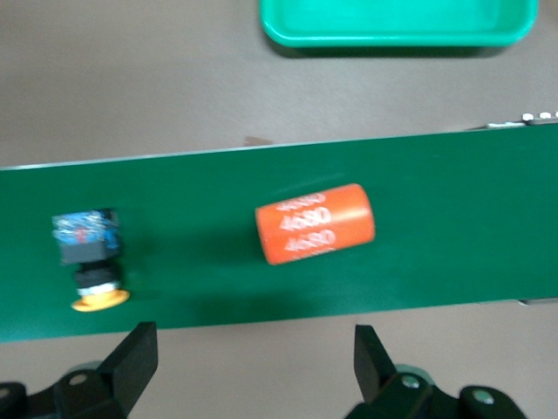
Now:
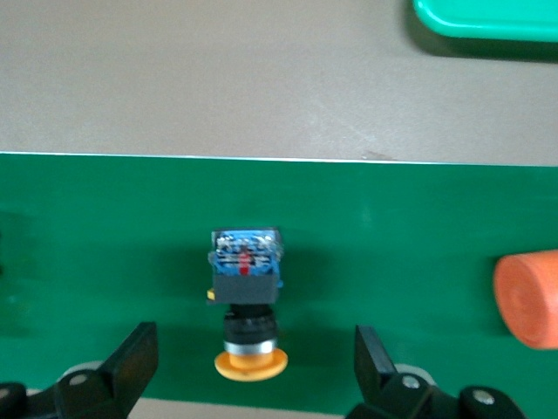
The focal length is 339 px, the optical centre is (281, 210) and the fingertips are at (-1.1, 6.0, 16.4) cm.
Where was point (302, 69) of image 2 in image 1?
[190, 77]
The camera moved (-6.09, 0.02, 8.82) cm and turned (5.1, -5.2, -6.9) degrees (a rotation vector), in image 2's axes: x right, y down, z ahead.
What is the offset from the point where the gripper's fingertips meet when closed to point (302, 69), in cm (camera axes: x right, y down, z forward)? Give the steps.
Same point in image 1: (190, 77)
Lens distortion: small
Without the rotation = (190, 77) rotated by (-5.1, 5.2, 6.9) degrees = (238, 105)
Shift in x = 238 − 302 = -64 px
Pixels from centre = 238 − 281 = -43 px
Depth = (focal length × move right − pixels from centre × move ahead) ÷ shift = (339 × (-6.09) − (-43) × 8.82) ÷ (-64) = (-2064.51 − (-379.26)) ÷ (-64) = -1685.25 ÷ (-64) = 26.3 cm
Right of the camera = (x − centre x) × depth ÷ focal length = (302 − 281) × 26.3 ÷ 339 = 1.6 cm
Down from the camera = (y − centre y) × depth ÷ focal length = (69 − 210) × 26.3 ÷ 339 = -10.9 cm
Offset = (right, down, depth) − fingertips = (1.6, -10.9, 26.3) − (-1.1, 6.0, 16.4) = (2.7, -16.9, 9.9) cm
Is that point where the fingertips would close? no
